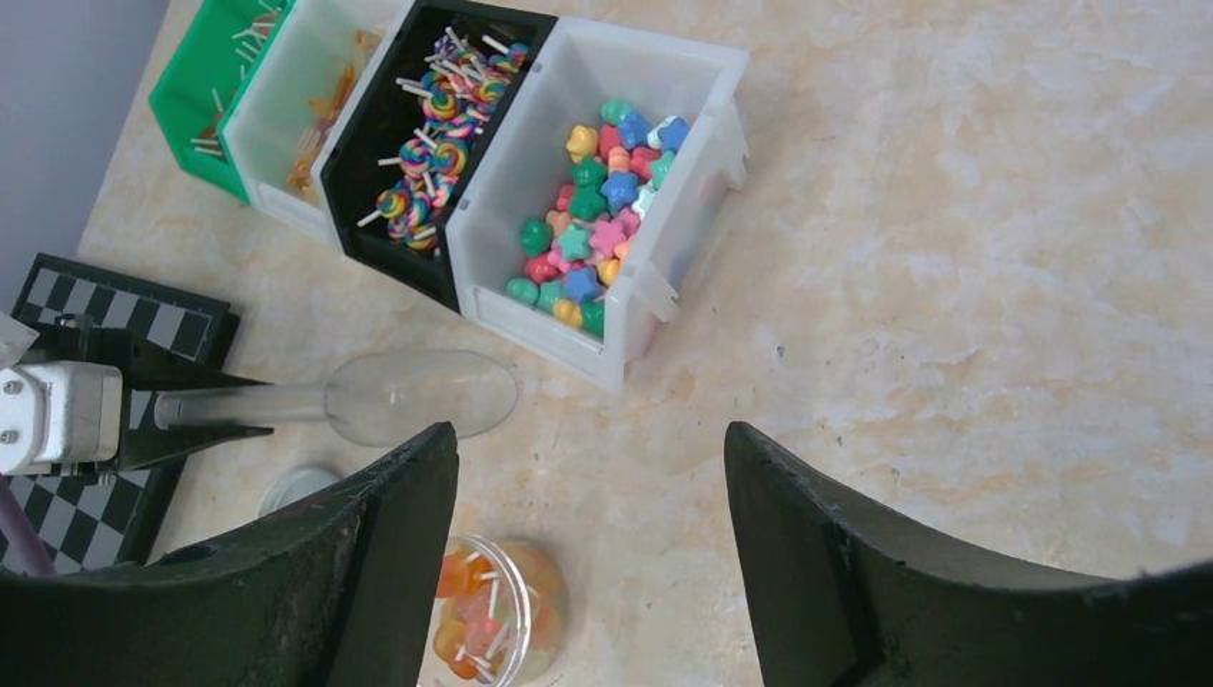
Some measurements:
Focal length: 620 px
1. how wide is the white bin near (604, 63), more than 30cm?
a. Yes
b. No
b
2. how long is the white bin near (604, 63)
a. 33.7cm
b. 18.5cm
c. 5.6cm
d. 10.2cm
b
